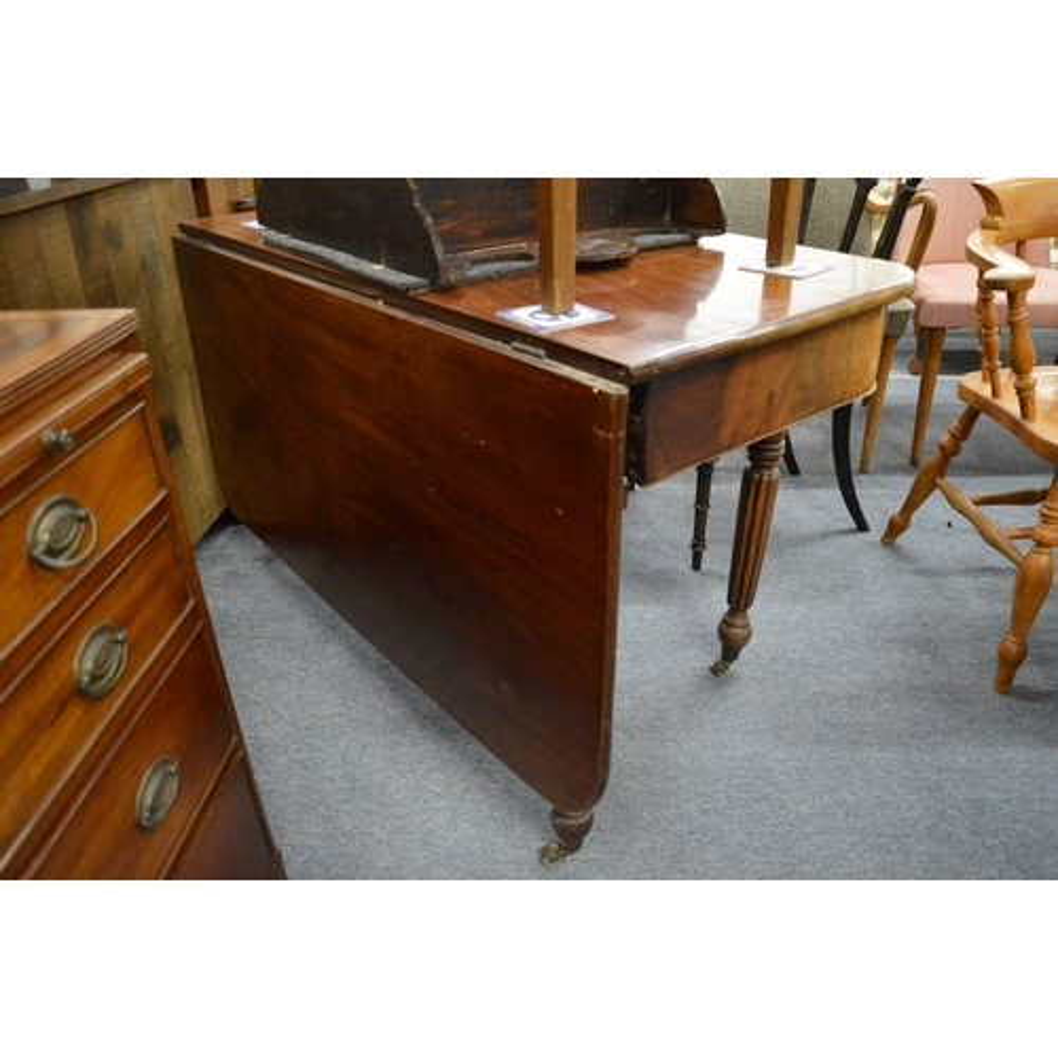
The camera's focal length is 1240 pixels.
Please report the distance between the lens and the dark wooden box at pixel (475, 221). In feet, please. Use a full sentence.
From where the picture was taken, the dark wooden box at pixel (475, 221) is about 5.9 ft away.
